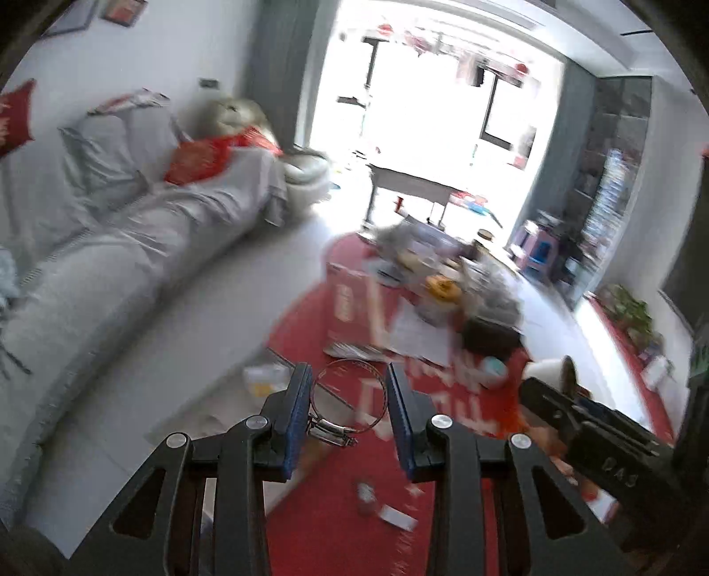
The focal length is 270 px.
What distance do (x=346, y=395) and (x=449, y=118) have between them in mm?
3984

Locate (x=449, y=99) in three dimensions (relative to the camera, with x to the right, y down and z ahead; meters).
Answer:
(1.416, -2.809, 2.809)

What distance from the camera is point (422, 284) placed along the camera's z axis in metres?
0.724

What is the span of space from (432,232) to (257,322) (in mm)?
826

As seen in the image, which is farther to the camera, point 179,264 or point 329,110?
point 329,110

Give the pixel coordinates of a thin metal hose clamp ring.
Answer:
(350, 390)

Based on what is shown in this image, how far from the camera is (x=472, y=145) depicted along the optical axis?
3.124 meters

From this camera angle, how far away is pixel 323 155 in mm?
2098

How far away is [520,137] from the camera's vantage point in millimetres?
2740

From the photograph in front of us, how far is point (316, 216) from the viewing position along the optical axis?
223.5cm

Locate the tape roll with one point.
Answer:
[552, 370]

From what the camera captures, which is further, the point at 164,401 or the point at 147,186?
the point at 147,186

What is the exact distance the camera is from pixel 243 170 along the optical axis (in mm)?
1242

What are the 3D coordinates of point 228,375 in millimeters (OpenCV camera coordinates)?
(-200, 121, 418)

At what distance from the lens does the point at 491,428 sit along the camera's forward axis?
447 mm

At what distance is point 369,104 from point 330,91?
1.214 m

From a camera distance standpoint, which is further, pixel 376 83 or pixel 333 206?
pixel 376 83

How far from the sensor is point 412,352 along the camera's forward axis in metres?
0.577

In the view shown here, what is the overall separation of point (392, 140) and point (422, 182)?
2120 mm
